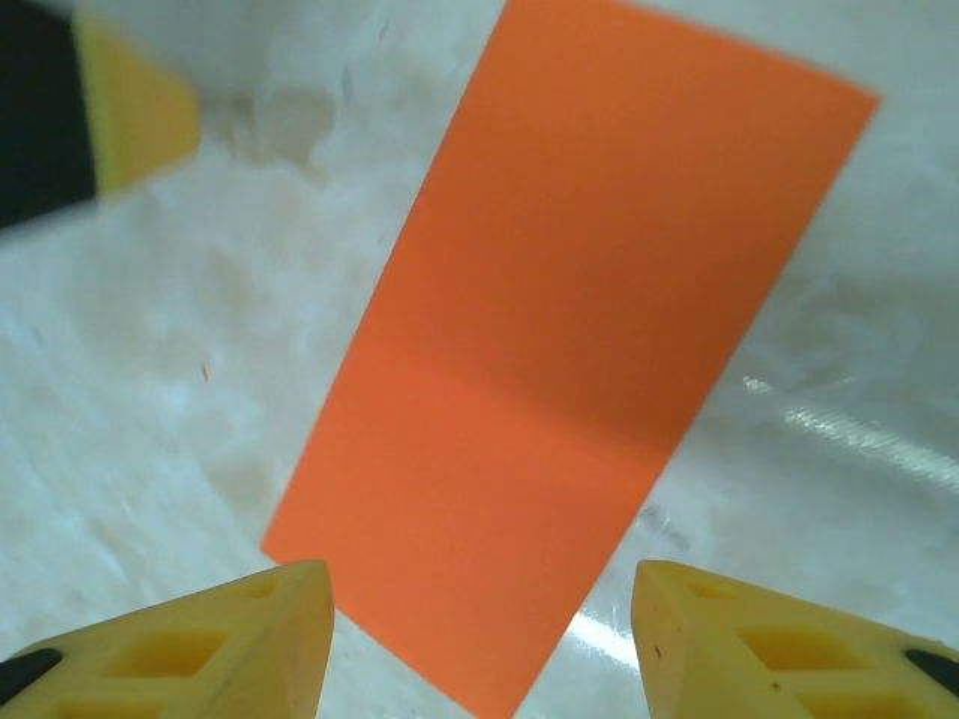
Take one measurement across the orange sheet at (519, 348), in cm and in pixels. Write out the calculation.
Real size: about 19.1 cm
Opposite edges: (359, 623), (705, 32)
Size in pixels = sqrt((705 - 359)^2 + (623 - 32)^2) = 685 px
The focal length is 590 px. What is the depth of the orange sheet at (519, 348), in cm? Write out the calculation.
Depth = focal length * real size / size in pixels = 590 * 19.1 / 685 = 16.5 cm
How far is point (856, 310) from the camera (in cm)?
13.7
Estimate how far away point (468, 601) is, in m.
0.17
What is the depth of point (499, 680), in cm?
16.8
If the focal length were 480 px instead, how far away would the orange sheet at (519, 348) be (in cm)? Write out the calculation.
Depth = focal length * real size / size in pixels = 480 * 19.1 / 685 = 13.4 cm
